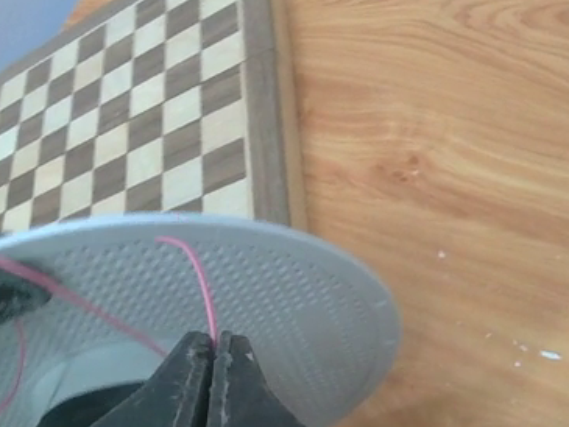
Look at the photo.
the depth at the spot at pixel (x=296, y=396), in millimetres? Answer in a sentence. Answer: Measured from the camera, the spot at pixel (x=296, y=396) is 236 mm away.
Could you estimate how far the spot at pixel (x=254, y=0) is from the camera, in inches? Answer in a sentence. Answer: The depth of the spot at pixel (x=254, y=0) is 17.9 in.
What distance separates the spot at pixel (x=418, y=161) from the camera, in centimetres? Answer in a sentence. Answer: The spot at pixel (x=418, y=161) appears at a camera distance of 36.2 cm.
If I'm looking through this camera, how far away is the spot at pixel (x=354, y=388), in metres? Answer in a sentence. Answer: In this image, the depth of the spot at pixel (x=354, y=388) is roughly 0.243 m.
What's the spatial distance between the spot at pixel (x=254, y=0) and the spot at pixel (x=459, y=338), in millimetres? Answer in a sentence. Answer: A straight line from the spot at pixel (x=254, y=0) to the spot at pixel (x=459, y=338) would be 265 mm long.
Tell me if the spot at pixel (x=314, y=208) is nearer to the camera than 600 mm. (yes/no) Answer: yes
